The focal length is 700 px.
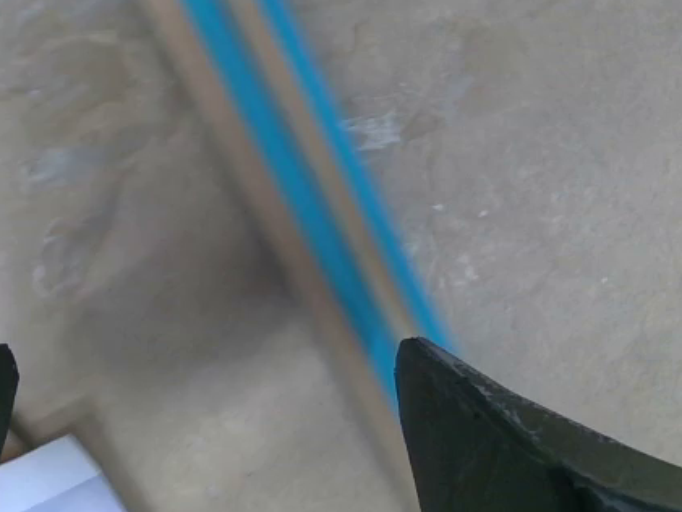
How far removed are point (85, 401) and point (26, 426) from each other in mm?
16

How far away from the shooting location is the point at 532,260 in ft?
0.636

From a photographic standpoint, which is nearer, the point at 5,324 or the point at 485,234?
the point at 5,324

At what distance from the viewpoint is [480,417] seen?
0.350 feet

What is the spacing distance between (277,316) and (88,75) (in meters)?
0.076

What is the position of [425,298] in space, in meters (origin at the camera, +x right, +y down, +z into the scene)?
(0.021, 0.011, 0.189)

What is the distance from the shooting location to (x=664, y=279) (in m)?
0.205

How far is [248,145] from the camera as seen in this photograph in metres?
0.168

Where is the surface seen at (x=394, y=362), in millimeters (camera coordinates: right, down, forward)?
(13, 28, 191)

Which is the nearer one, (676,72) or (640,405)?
(676,72)

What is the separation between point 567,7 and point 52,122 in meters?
0.129

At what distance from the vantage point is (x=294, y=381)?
0.609ft

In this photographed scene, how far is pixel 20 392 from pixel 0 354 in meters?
0.045

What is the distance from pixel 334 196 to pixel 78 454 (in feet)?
0.303

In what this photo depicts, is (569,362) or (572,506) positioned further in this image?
(569,362)

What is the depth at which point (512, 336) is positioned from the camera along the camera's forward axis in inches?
7.80

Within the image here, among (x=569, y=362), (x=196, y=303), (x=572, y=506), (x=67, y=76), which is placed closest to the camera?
(x=572, y=506)

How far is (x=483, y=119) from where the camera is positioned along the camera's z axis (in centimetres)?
18.1

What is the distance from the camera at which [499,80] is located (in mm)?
179

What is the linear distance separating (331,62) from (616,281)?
0.325 ft

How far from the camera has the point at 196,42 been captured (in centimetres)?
15.9

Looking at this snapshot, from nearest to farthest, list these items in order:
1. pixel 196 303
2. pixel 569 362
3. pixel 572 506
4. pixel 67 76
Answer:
pixel 572 506, pixel 67 76, pixel 196 303, pixel 569 362

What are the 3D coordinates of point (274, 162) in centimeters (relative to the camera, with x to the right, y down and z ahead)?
(-1.7, -2.3, 17.0)
